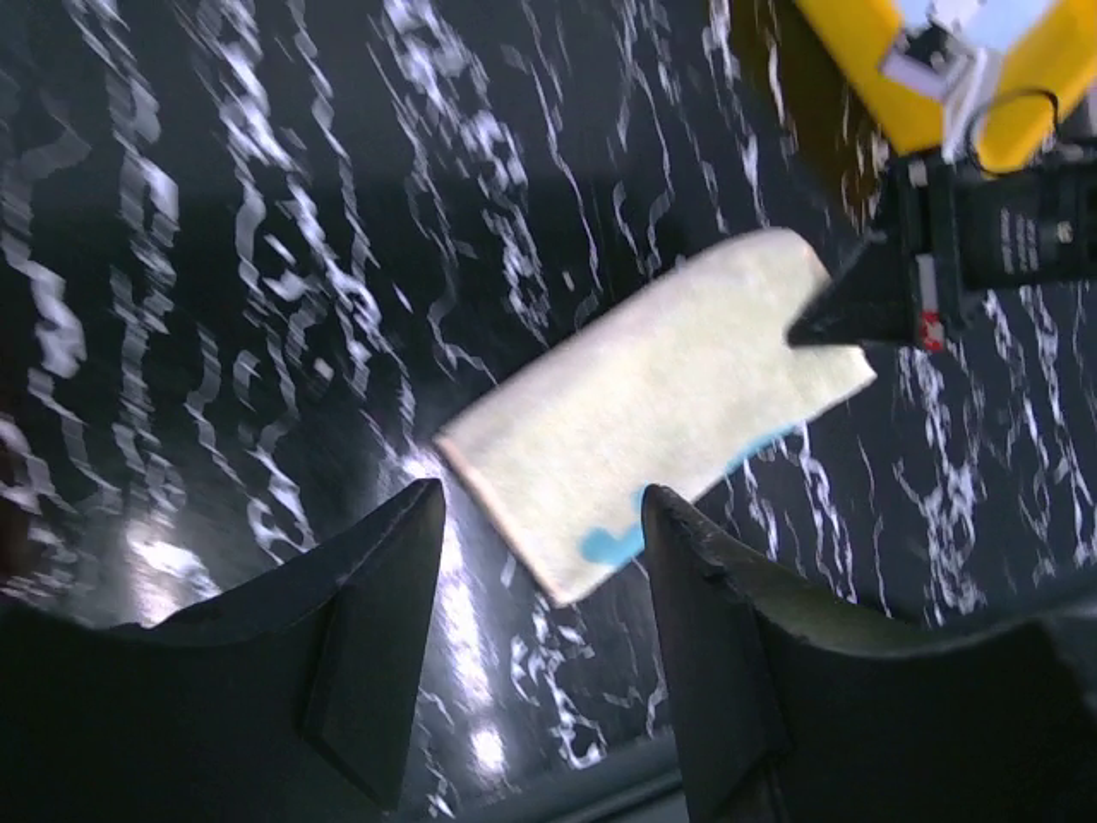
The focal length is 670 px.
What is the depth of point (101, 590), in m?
0.320
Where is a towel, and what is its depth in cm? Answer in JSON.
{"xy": [683, 381], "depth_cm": 39.4}
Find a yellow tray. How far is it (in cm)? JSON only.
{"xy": [1053, 59], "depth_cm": 55.1}
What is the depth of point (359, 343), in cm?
36.9
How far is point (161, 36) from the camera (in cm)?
34.5
